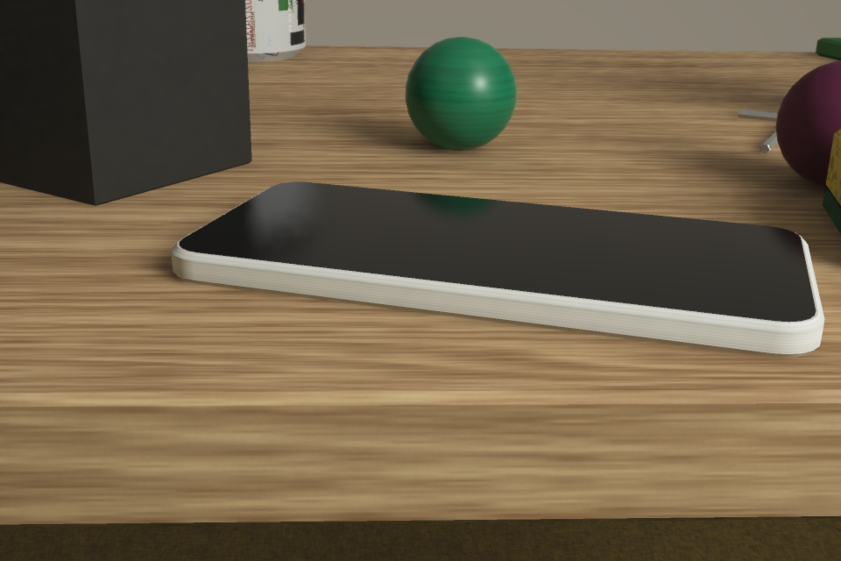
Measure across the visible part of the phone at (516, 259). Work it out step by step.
Physical size ≈ 15.3 cm
Opposite edges: (211, 221), (819, 297)
Size in the image = √((819 - 211)² + (297 - 221)²) = 613 px
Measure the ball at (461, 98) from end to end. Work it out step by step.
Physical size ≈ 4.2 cm
Opposite edges: (461, 37), (461, 150)
Size in the image = 150 - 37 = 113 px
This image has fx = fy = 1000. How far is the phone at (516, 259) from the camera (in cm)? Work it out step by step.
Depth = focal length × physical size / size in the image = 1000 × 15.3 / 613 = 25.0 cm
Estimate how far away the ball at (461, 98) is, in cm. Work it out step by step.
Depth = focal length × physical size / size in the image = 1000 × 4.2 / 113 = 37.2 cm
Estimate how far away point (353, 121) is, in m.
0.440
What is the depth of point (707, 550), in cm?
157.9
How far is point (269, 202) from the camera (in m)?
0.287
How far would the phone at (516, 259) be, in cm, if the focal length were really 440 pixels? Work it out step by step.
Depth = focal length × physical size / size in the image = 440 × 15.3 / 613 = 11.0 cm
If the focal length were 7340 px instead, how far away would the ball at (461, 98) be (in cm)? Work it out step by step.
Depth = focal length × physical size / size in the image = 7340 × 4.2 / 113 = 272.8 cm
